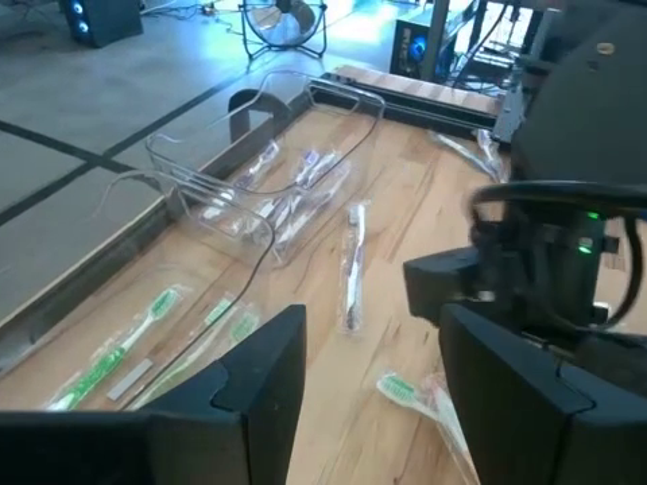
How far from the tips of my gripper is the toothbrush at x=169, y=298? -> Estimated at 346mm.
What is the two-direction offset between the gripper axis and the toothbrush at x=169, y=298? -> It's 173mm to the left and 130mm down.
